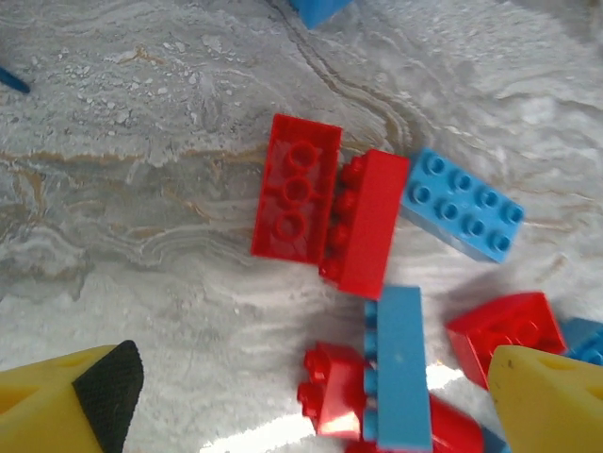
### To bring the red brick seen at (295, 188) into the middle of the view after focusing on the light blue eight-stud brick seen at (462, 205), should I tell the operator to pan left or right?
left

### The arm must reach the light blue eight-stud brick seen at (462, 205), starting from the red brick seen at (295, 188); which direction across the image is that, left or right?
right

